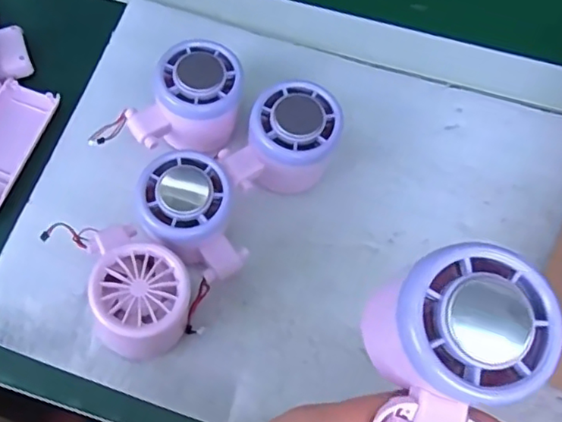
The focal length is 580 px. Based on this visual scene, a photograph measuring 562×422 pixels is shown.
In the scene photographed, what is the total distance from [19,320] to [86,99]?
0.161 meters

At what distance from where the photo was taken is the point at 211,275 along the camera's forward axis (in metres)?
0.336

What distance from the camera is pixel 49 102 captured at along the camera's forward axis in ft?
1.283

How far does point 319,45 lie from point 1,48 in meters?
0.239

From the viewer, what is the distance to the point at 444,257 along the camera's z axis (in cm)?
21.8

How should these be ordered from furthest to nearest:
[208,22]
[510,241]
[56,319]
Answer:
[208,22], [510,241], [56,319]

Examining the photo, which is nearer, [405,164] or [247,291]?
[247,291]

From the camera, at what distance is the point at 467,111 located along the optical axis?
0.438 m

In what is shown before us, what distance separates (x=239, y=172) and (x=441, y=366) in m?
0.188

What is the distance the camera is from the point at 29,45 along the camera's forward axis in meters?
0.409

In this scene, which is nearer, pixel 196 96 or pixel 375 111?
pixel 196 96

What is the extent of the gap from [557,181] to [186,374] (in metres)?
0.280

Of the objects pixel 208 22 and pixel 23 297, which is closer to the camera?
pixel 23 297

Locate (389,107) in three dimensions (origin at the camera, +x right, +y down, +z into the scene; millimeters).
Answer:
(75, -74, 434)

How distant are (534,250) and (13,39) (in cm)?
38.4

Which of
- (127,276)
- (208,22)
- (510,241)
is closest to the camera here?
(127,276)

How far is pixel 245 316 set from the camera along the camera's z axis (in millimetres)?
357

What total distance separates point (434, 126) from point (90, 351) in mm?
281

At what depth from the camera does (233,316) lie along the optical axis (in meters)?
0.356

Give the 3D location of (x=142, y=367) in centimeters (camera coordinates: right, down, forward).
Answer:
(-8.4, 9.5, 34.2)

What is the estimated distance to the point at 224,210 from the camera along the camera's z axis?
328mm

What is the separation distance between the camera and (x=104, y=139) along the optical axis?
37.4cm

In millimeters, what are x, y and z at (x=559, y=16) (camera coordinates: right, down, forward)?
(477, -340, 1107)
